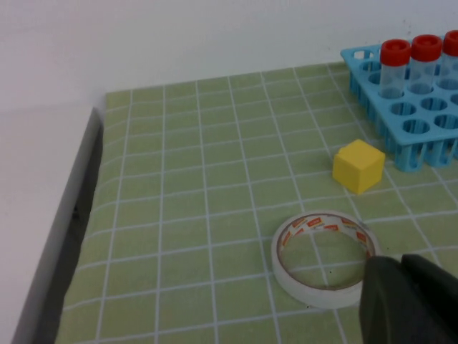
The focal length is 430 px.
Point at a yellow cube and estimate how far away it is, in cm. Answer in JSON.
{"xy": [358, 161], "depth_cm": 45.1}
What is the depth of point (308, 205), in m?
0.46
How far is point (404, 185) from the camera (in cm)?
47.0
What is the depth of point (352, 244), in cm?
41.8
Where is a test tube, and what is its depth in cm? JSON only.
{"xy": [395, 51], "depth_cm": 46.1}
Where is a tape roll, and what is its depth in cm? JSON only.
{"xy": [331, 297], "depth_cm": 36.0}
